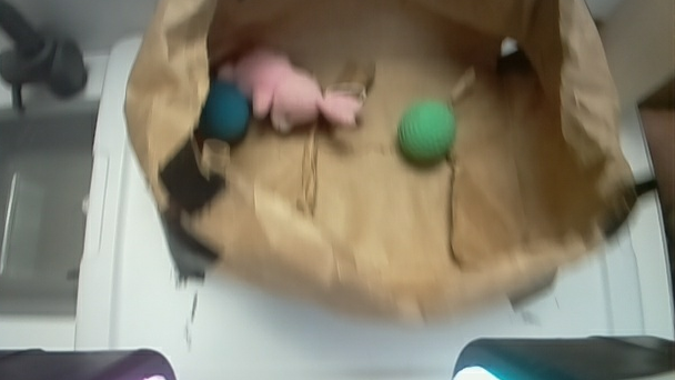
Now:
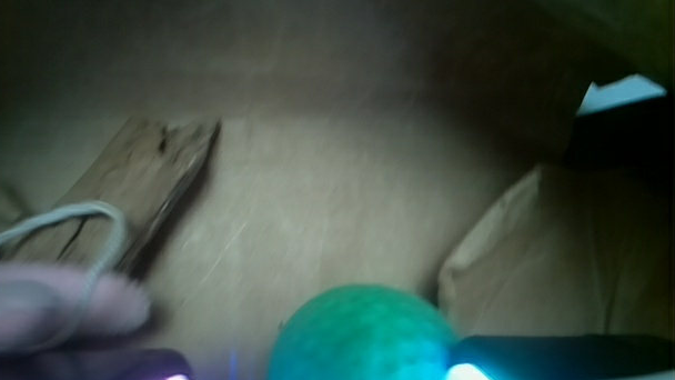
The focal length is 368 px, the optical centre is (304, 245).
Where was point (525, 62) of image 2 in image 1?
[478, 40]
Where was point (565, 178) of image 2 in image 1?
[495, 78]
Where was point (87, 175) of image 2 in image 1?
[341, 80]
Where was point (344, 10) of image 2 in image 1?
[416, 28]
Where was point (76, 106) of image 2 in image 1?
[332, 61]
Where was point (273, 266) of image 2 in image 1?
[394, 110]
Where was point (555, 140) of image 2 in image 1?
[492, 66]
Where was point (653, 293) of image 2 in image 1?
[528, 113]
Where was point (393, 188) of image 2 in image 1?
[433, 85]
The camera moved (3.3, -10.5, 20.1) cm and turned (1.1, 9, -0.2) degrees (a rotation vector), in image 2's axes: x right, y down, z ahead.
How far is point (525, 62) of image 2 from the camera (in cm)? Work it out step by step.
In image 1: (478, 40)
Lens distortion: too large to triangulate
Depth by eye ≈ 9.0 cm
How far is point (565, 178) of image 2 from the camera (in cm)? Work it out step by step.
In image 1: (495, 78)
Lens distortion: too large to triangulate
Depth by eye ≈ 9.4 cm
